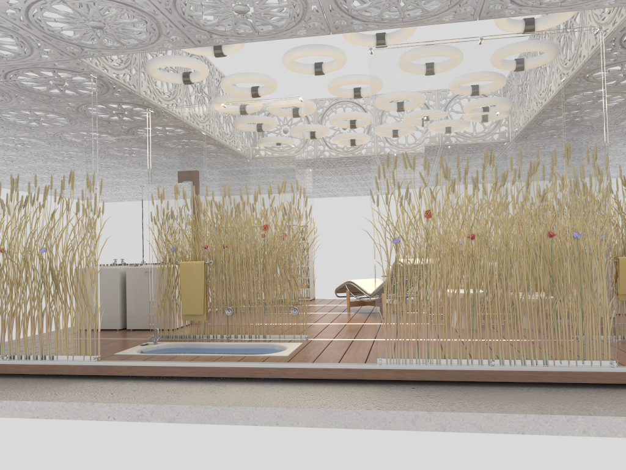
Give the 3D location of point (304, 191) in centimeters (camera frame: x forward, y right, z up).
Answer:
(582, -9, 47)

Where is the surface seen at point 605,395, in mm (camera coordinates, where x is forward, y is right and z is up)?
(3950, 2131, -1165)

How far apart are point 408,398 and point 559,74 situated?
2.74m

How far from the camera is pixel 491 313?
4243 millimetres

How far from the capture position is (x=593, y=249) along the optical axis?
4125mm

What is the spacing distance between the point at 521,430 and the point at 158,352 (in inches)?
137

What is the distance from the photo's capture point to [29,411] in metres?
4.17

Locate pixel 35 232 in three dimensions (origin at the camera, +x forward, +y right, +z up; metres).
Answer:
(4.97, -2.54, 0.02)

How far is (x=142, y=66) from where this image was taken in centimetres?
639

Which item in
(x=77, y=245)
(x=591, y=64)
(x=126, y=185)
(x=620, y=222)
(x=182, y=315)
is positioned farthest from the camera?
(x=126, y=185)

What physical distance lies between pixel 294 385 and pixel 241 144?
9.05 feet

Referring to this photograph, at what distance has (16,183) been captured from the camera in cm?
501

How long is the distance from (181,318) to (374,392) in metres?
2.63

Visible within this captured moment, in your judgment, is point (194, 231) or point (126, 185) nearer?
point (194, 231)

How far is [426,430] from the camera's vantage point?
3647mm

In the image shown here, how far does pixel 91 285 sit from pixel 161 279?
1250 mm

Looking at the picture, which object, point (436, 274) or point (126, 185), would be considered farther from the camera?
point (126, 185)

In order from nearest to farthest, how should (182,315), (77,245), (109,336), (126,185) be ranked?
1. (77,245)
2. (182,315)
3. (109,336)
4. (126,185)

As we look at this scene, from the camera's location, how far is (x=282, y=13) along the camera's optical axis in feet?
14.0

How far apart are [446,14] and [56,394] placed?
4.36 m

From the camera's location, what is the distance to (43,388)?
4.59 meters

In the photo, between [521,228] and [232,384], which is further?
[232,384]

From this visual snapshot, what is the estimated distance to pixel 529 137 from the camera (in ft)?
13.9
